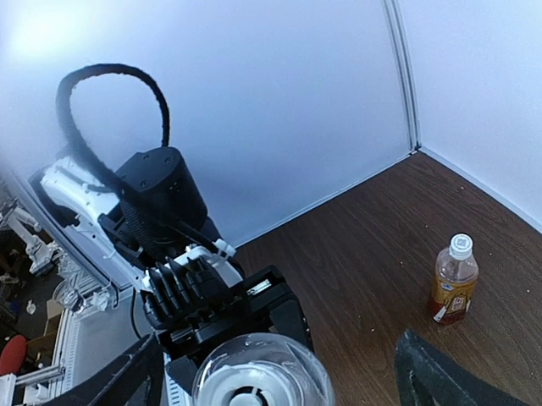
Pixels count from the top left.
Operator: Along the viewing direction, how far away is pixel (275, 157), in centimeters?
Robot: The depth is 69.4 cm.
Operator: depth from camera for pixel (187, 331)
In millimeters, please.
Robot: That's 170 mm.
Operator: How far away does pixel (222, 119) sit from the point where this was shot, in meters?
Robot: Maybe 0.606 m.
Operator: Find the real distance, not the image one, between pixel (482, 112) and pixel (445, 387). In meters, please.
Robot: ~0.654 m
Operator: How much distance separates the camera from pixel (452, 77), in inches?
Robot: Maybe 21.1 in.
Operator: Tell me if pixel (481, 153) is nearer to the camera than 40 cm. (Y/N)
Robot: N
